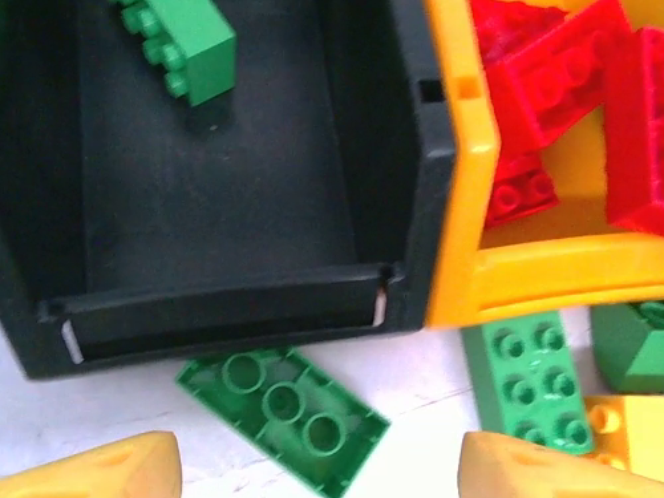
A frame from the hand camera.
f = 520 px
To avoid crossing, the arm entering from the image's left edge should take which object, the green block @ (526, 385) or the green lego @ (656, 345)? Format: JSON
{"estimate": "the green block"}
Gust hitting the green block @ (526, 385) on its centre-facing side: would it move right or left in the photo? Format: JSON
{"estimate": "right"}
